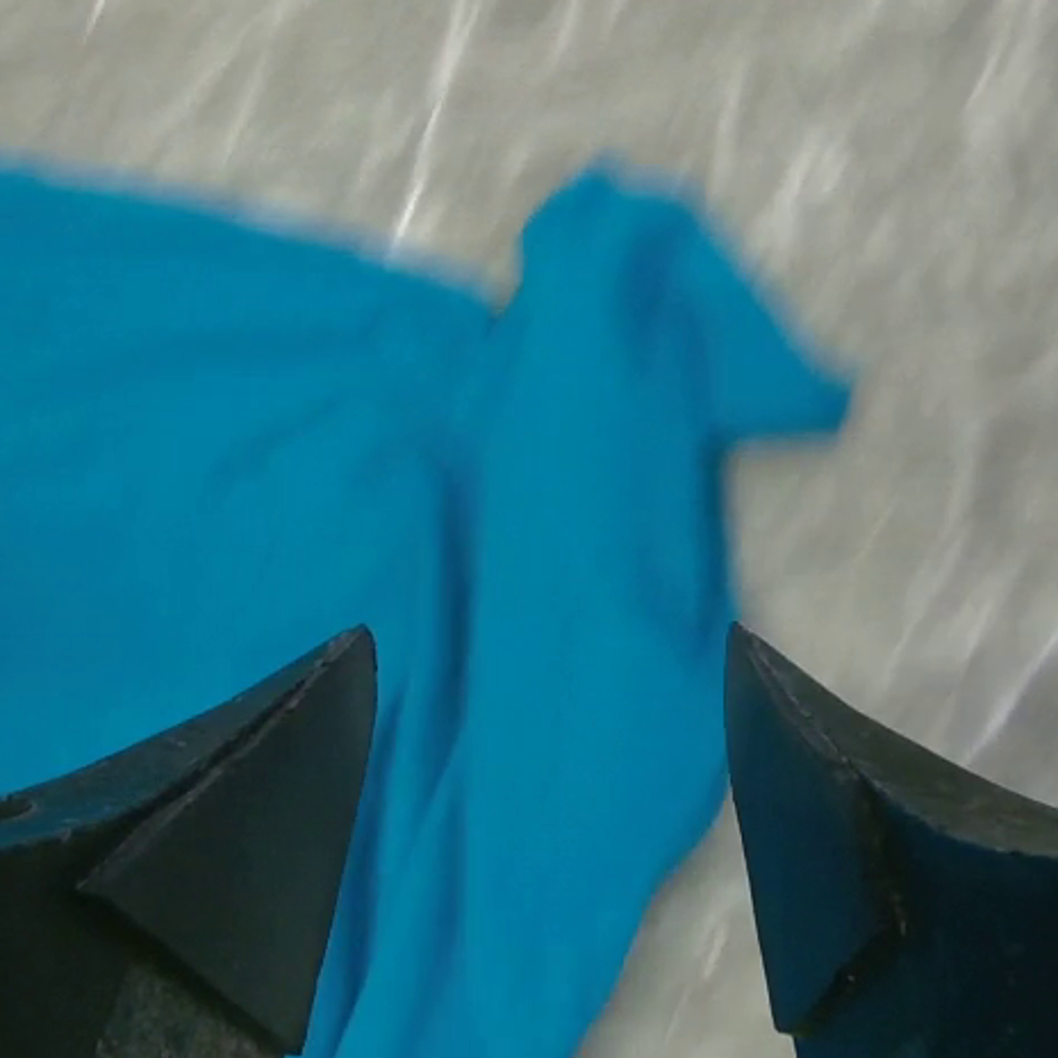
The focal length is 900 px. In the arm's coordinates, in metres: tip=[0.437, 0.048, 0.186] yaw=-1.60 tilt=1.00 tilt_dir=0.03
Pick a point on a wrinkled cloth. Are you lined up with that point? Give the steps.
Wrinkled cloth: pixel (158, 444)
Where the gripper would land, going straight down: (607, 654)
Error right in the picture ≈ -0.171 m
Error up in the picture ≈ 0.077 m
Picture right, in the arm's axes = (cos(yaw), sin(yaw)) = (cos(-1.60), sin(-1.60)) = (-0.029, -1.000)
Picture up, in the arm's axes = (-sin(yaw), cos(yaw)) = (1.000, -0.029)
Move = error right * picture right + error up * picture up = -0.171 * (-0.029, -1.000) + 0.077 * (1.000, -0.029) = (0.082, 0.169) m
Target = tip + move = (0.437, 0.048) + (0.082, 0.169) = (0.519, 0.217) m
Distance to move = sqrt(0.082^2 + 0.169^2) = 0.188 m
Lined up (within 0.02 m)? 0.188 >= 0.02, so no
